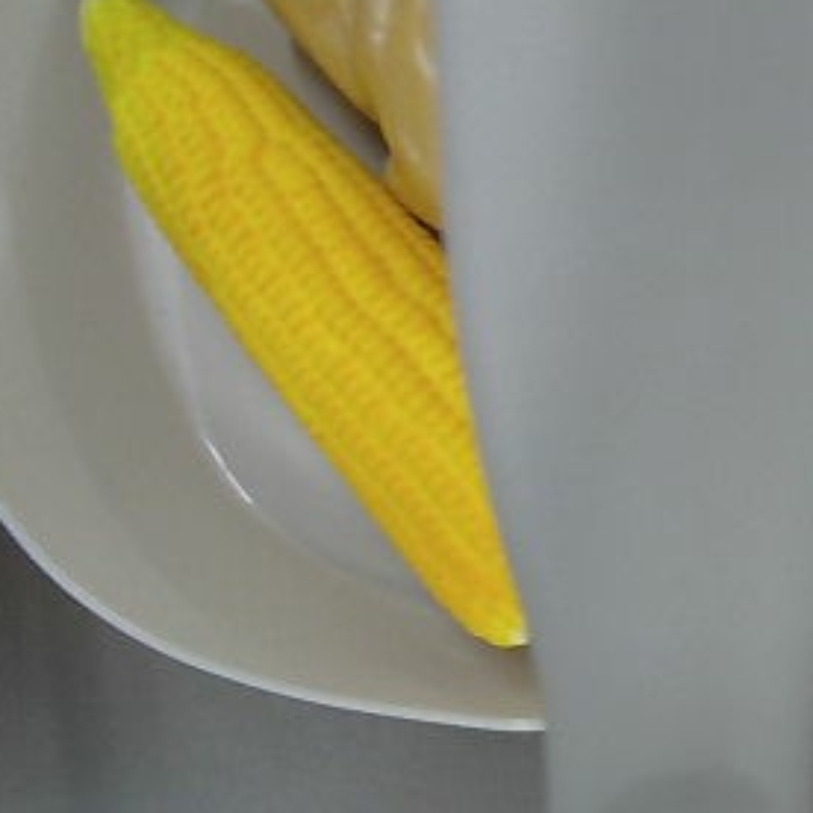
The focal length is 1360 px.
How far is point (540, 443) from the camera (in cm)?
11.3
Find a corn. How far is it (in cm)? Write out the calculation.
Pixel: (313, 263)
Opposite edges: (253, 354), (423, 227)
Apparent size = sqrt((423 - 253)^2 + (354 - 227)^2) = 212 px
True size: about 4.9 cm
Depth = focal length * true size / apparent size = 1360 * 4.9 / 212 = 31.4 cm
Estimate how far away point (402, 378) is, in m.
0.28
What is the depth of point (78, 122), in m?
0.34
